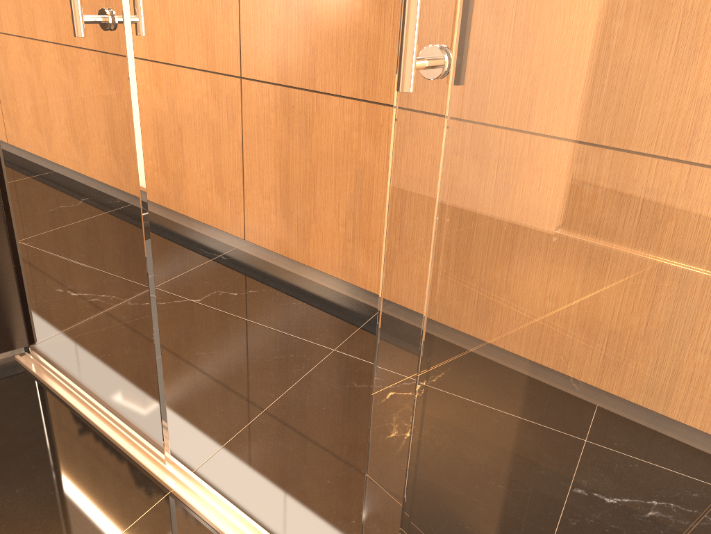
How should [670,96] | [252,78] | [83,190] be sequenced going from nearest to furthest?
[670,96] → [83,190] → [252,78]

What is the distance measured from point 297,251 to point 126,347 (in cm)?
133

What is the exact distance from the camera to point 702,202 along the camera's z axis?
683 millimetres

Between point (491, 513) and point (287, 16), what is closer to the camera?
point (491, 513)

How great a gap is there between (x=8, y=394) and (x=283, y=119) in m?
1.58

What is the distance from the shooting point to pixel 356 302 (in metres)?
2.90

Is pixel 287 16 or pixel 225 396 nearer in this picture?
pixel 225 396

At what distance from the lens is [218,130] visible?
10.3 ft

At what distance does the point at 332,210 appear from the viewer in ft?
9.14

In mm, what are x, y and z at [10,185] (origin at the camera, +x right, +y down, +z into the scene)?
(-1120, -262, 1997)

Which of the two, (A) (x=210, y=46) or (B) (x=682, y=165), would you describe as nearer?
(B) (x=682, y=165)

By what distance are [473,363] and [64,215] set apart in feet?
4.49

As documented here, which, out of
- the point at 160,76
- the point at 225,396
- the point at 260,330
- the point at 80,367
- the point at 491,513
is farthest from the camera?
the point at 160,76

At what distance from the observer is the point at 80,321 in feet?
6.39

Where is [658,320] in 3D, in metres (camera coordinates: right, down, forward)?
(0.37, 0.06, 0.75)

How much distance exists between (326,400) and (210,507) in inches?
23.9

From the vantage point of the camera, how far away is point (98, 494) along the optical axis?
5.73 feet

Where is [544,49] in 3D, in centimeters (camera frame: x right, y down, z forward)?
(23, -26, 75)

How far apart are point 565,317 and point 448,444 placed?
0.33m

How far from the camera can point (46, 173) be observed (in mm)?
1796

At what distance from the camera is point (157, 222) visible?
147 inches

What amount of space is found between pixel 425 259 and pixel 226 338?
1.71 m

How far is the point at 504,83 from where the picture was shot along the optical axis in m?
0.79
